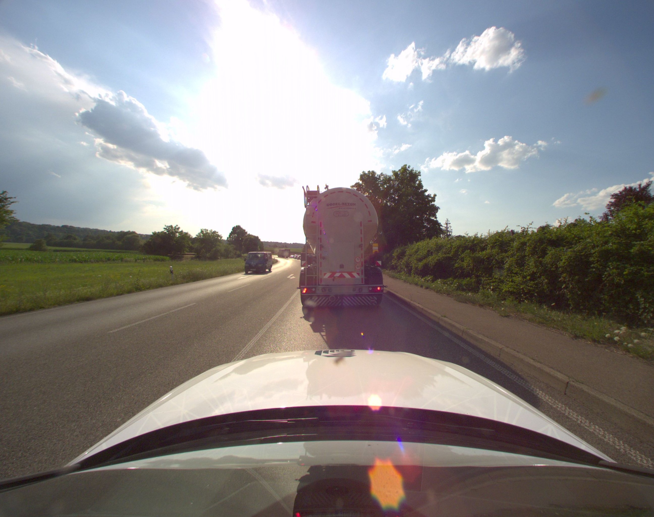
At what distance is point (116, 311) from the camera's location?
7.00 m

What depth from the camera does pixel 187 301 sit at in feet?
28.9

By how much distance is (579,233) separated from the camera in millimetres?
6263

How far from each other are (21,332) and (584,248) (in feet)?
40.0

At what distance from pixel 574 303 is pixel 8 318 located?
13.7 metres

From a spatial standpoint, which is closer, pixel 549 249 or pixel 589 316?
pixel 589 316

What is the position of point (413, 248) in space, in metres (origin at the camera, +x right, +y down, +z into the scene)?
(5.63, -0.61, 16.74)

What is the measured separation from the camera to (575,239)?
641cm

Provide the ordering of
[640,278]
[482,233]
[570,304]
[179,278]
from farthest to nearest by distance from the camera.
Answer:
[179,278] > [482,233] > [570,304] > [640,278]

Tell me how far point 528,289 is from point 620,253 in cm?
201

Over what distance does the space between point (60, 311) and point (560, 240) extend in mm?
14171

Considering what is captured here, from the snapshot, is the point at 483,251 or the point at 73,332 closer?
the point at 73,332

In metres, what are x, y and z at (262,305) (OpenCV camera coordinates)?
(-2.24, 1.55, 7.92)

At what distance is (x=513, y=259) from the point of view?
7.34 meters

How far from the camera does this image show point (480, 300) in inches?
279

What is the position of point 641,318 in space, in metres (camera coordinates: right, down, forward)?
(5.52, 1.08, 4.35)

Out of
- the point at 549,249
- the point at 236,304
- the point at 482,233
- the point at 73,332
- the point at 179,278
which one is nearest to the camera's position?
the point at 73,332

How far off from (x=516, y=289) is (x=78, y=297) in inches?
569

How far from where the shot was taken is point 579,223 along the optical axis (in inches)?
276

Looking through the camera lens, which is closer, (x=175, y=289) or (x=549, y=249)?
(x=549, y=249)

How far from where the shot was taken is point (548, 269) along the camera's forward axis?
6.10m

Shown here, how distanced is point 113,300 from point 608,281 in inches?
560

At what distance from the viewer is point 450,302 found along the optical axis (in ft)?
24.5
